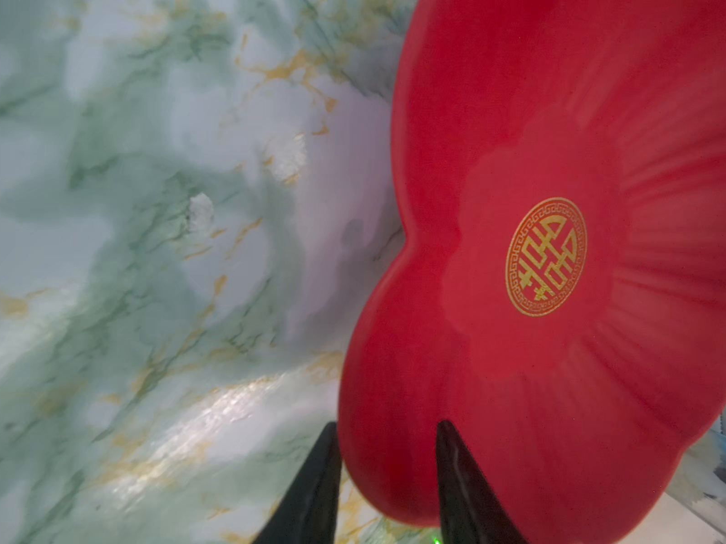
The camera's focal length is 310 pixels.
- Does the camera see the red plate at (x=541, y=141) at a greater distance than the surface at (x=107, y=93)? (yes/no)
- Yes.
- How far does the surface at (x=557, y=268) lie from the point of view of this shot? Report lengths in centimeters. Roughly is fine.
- About 15 cm.
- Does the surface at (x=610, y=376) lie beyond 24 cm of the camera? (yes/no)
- No.
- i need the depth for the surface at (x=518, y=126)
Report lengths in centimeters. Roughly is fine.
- 12 cm, roughly.
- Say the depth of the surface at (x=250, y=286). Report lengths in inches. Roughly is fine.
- About 4 in.
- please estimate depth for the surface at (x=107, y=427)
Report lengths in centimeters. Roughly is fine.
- Roughly 10 cm from the viewpoint.
